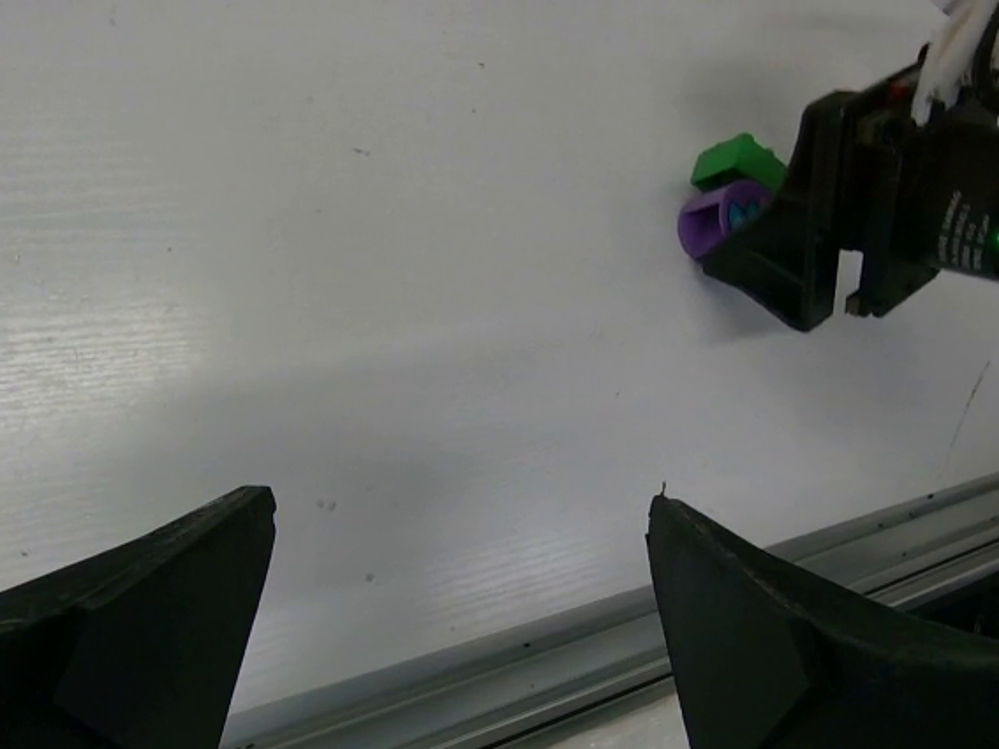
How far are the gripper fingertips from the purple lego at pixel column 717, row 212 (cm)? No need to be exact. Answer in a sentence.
The separation between the fingertips and the purple lego at pixel column 717, row 212 measures 28cm.
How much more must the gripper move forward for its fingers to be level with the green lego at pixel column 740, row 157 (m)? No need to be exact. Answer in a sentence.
Looking down the gripper's axis, the fingertips are behind the green lego at pixel column 740, row 157 by 0.26m.
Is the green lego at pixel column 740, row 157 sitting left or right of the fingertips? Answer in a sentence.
Aligning the TCP with the green lego at pixel column 740, row 157 requires a shift to the right.
